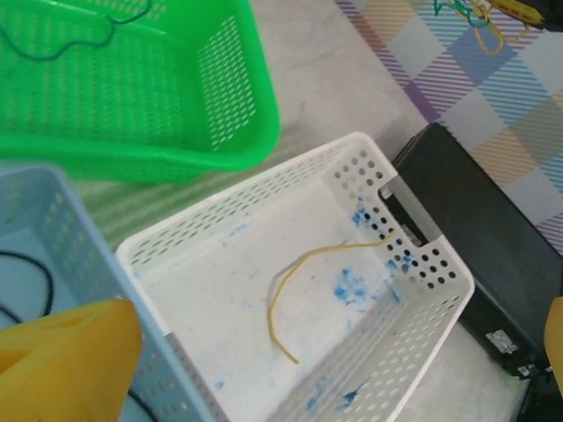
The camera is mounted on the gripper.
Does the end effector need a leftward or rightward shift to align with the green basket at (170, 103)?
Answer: left
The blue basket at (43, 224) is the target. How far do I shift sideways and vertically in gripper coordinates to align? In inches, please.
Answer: 8.2 inches to the left, then 3.9 inches down
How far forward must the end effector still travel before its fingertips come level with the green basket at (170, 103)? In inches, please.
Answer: 14.1 inches
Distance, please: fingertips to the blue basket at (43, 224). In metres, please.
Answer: 0.293 metres
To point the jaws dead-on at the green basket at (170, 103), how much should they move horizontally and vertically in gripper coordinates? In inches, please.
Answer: 6.8 inches to the left, then 2.8 inches down
